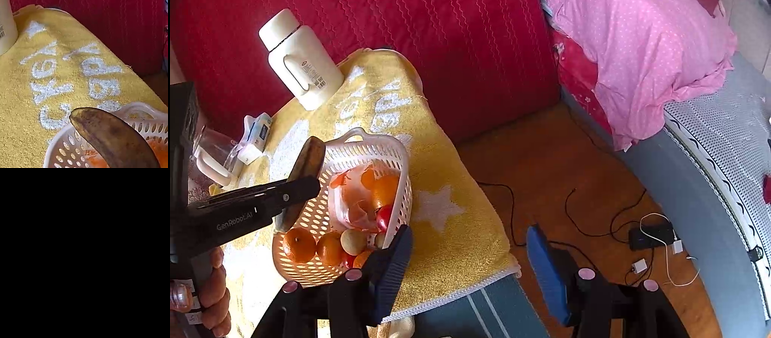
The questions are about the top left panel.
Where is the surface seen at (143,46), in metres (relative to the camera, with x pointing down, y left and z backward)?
(-0.240, -0.344, -1.094)

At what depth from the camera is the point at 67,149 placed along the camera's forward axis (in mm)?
165

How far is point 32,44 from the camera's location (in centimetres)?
36.8

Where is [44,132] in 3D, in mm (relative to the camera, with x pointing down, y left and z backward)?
(61, 54, -239)

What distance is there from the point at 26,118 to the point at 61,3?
0.691 metres

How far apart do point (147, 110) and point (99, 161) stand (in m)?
0.068

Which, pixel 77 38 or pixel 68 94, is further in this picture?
pixel 77 38

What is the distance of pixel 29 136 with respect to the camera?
0.237 metres

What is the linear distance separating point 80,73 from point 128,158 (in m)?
0.208

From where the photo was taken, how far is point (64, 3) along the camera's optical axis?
811 millimetres

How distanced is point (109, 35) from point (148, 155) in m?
0.930

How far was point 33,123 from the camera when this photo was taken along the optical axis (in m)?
0.249

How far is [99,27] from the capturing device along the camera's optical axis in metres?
0.933

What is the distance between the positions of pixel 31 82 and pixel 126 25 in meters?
0.811

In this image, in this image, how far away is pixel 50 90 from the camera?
11.06 inches

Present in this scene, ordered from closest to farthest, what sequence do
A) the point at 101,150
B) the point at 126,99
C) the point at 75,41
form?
the point at 101,150 < the point at 126,99 < the point at 75,41

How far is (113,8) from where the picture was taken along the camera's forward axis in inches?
35.68

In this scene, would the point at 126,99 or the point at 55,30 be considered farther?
the point at 55,30

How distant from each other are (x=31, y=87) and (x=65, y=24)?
0.195 m

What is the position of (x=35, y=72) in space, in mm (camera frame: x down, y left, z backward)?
(-22, 83, -312)

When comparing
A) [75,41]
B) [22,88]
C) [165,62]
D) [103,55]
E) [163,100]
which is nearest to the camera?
[22,88]

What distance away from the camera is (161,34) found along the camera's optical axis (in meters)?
1.100

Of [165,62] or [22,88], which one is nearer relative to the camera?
[22,88]
